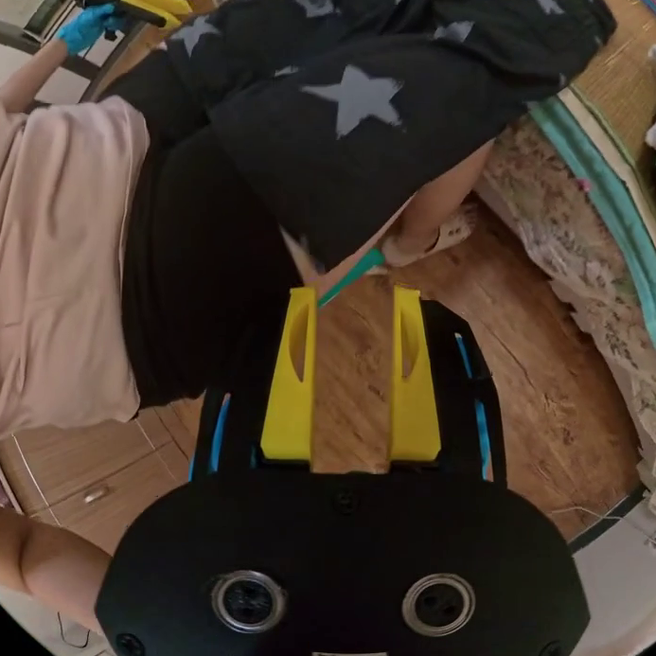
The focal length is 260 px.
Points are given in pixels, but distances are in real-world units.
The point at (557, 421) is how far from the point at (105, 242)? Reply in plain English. About 41.8 inches, straight-line.
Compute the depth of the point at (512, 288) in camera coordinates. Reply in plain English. 24.0 inches or so.
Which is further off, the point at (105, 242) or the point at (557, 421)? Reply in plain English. That's the point at (557, 421).
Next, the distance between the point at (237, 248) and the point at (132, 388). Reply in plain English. Around 6.0 inches.
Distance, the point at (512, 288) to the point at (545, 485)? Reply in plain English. They're about 29.0 inches apart.
